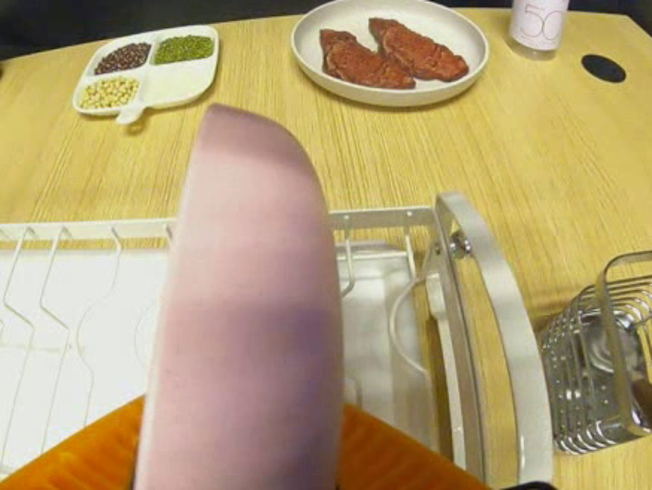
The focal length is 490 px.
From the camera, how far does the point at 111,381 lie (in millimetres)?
266

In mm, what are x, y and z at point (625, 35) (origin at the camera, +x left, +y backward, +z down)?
(-400, -479, -279)

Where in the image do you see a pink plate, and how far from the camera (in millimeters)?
(237, 386), 84 millimeters

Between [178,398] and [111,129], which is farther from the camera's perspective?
[111,129]

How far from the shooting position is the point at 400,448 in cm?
11.2

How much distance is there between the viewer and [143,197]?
1.182 feet

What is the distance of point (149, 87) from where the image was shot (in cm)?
43.4

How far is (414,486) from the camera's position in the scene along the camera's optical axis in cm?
9.5

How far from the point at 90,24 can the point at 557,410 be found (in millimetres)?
746

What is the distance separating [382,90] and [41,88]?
389 mm

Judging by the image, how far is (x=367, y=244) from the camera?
12.10 inches

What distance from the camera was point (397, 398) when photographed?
0.843ft

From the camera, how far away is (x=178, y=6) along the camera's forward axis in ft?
1.86

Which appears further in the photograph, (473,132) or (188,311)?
(473,132)

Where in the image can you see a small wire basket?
(640, 348)

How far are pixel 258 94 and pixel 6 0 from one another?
1.593 feet

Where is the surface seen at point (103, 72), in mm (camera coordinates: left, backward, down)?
(236, -457, -213)

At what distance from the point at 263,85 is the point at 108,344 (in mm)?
306

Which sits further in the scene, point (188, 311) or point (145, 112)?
point (145, 112)
